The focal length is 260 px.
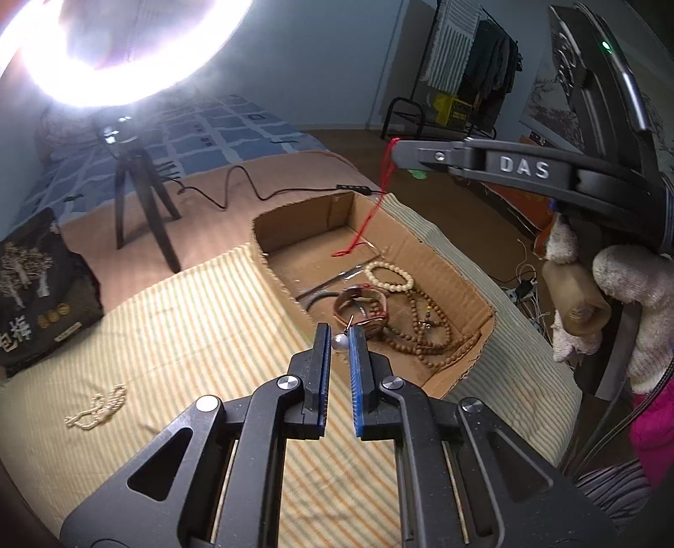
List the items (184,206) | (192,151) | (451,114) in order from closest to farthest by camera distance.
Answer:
(184,206), (192,151), (451,114)

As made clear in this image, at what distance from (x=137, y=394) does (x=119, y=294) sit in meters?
0.138

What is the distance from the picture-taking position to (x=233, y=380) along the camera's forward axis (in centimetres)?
21.3

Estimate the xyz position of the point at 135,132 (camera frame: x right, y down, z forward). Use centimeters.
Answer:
(-74.2, -49.0, 63.4)

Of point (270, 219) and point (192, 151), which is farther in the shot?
point (192, 151)

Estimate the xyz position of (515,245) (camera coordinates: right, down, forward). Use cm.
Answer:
(95.3, -11.1, 115.4)

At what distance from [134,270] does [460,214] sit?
135.8cm

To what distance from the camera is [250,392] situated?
0.208 meters

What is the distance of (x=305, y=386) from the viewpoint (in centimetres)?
8.0

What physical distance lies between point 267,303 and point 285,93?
5.428ft

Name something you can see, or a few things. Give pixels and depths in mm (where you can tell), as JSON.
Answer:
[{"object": "open cardboard box", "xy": [261, 240]}, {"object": "black printed bag", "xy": [38, 287]}, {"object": "pearl necklace", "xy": [99, 407]}, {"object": "black tripod", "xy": [152, 205], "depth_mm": 248}, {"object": "cream bead bracelet", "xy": [390, 276]}, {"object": "small white pearl", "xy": [340, 342], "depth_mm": 120}]

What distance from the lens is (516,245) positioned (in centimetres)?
115.7

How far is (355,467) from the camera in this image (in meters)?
0.177

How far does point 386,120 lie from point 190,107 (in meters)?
1.418

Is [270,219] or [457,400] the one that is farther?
[270,219]

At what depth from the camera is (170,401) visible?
18.1 centimetres

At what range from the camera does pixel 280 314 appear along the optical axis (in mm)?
274

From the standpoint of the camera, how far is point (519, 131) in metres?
2.210
